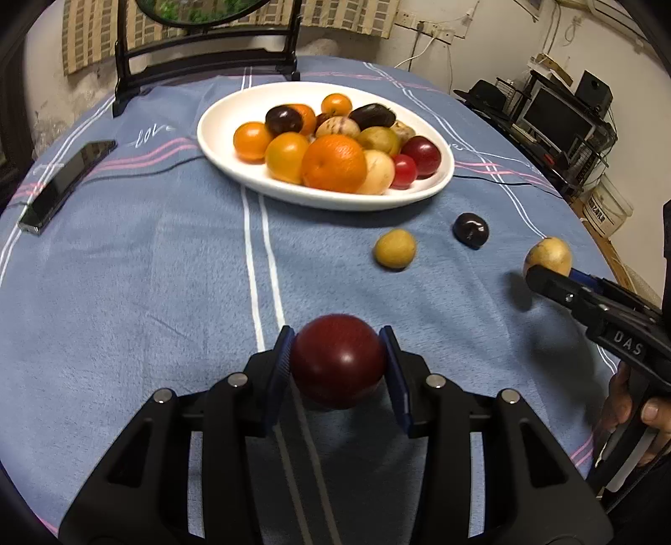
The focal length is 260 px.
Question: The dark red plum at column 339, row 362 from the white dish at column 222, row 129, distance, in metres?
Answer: 0.241 m

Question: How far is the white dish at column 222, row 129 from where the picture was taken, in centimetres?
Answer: 21.4 cm

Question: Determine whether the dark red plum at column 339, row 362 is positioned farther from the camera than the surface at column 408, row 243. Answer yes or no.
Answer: No

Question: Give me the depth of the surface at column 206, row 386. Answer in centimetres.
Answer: 10.7 cm

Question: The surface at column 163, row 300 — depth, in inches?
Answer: 5.0 in

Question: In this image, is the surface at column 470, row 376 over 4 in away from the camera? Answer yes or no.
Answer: Yes

